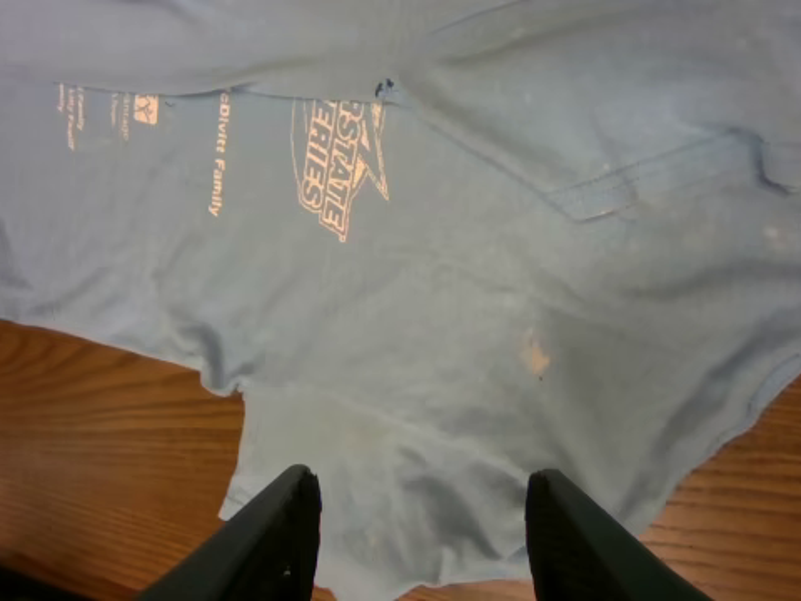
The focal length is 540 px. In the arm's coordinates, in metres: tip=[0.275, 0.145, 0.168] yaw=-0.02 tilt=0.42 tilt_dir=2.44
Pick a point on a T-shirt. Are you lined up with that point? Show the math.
T-shirt: pixel (464, 339)
Going straight down, the gripper lands at: (544, 314)
Offset right in the image ~ -0.040 m
Offset up in the image ~ -0.017 m
Image right, in the arm's axes = (cos(yaw), sin(yaw)) = (cos(-0.02), sin(-0.02)) = (1.000, -0.020)
Image up, in the arm's axes = (-sin(yaw), cos(yaw)) = (0.020, 1.000)
Move = offset right * image right + offset up * image up = -0.040 * (1.000, -0.020) + (-0.017) * (0.020, 1.000) = (-0.040, -0.016) m
Target = tip + move = (0.275, 0.145) + (-0.040, -0.016) = (0.235, 0.129) m
Distance to move = sqrt((-0.040)**2 + (-0.016)**2) = 0.043 m
Lined up (within 0.02 m)? 0.043 >= 0.02, so no
